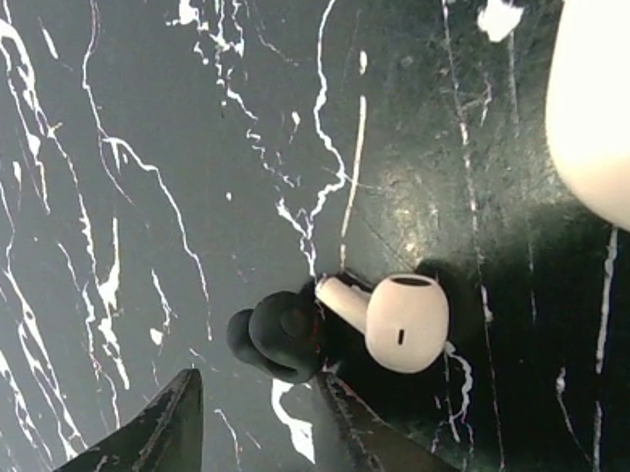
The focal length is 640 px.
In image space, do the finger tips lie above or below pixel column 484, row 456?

above

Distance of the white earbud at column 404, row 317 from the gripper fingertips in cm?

4.7

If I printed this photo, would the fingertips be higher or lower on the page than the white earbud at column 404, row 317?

lower

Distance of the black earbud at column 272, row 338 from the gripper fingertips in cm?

1.6

